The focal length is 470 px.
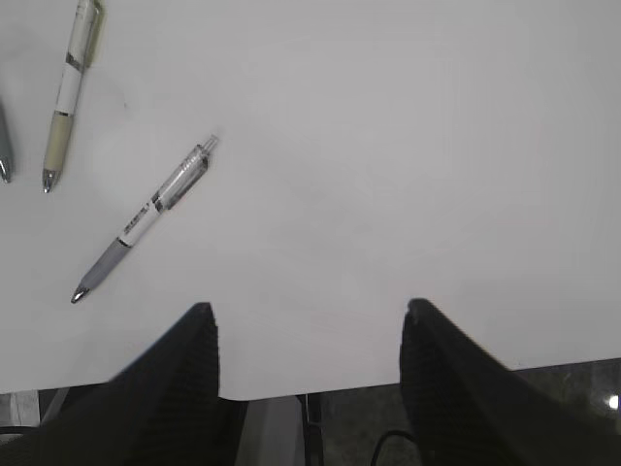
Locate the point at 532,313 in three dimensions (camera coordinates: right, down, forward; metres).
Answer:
(0.159, 0.071, 0.347)

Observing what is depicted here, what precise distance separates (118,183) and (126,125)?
41 millimetres

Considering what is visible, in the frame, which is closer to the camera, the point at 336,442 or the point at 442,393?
the point at 442,393

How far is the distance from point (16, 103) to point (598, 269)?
16.78 inches

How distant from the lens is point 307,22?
13.15 inches

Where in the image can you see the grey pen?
(146, 218)

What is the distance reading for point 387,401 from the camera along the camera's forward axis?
44.99 inches

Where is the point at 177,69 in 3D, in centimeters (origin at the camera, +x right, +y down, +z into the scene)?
(-9.4, -10.1, 33.3)

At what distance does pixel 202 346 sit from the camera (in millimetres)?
101

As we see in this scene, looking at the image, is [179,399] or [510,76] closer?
[179,399]

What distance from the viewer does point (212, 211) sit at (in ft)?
1.106

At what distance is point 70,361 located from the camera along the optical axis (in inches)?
13.33

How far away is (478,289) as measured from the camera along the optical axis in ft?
1.132

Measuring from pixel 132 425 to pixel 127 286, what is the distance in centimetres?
28.9

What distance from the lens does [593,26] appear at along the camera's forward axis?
0.339 meters

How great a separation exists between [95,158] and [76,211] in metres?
0.039

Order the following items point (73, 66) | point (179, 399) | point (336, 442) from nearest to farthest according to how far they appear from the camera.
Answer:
point (179, 399), point (73, 66), point (336, 442)

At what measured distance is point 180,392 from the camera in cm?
8.8
